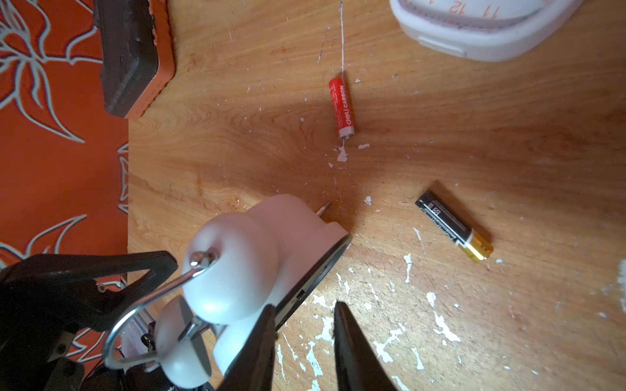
Prompt: To slide the red battery at pixel (341, 108) toward the black-and-gold battery at pixel (454, 225), which way do I push it, right or left, from the camera's view?
Response: Right

Prompt: Hand placement for shoving the black-and-gold battery at pixel (454, 225) toward the gripper: right or left side of it, from the camera's view?
Response: Right

Prompt: A scan reads the image's pixels row by row starting from the top. Which does it reach first, the black-and-gold battery at pixel (454, 225) or the red battery at pixel (341, 108)?
Response: The red battery

